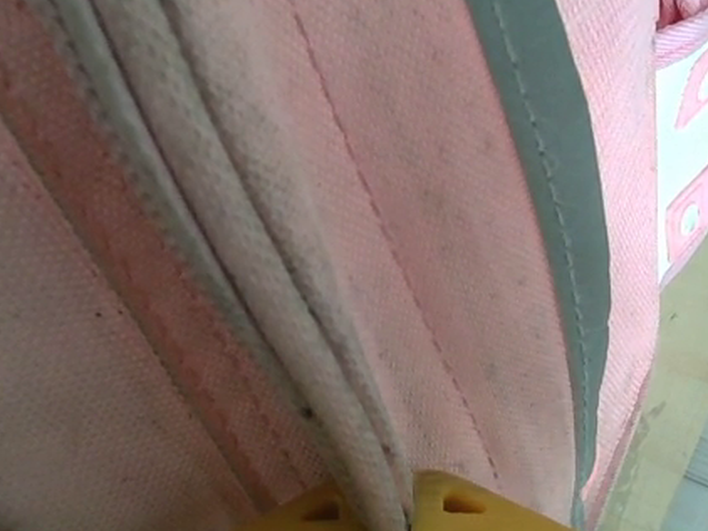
Q: Work out how far the surface at (x=638, y=451) is from the camera's viewpoint. A rough figure will do.
A: 533 millimetres
Q: How far off is the surface at (x=509, y=523) from whoever took this picture? A rough figure will do.
A: 75 millimetres
Q: What's the distance from my viewpoint to the surface at (x=505, y=523)? A rough figure will do.
A: 75 millimetres
Q: Need depth of the surface at (x=648, y=525) from the camera. A rough figure will do.
A: 610 millimetres
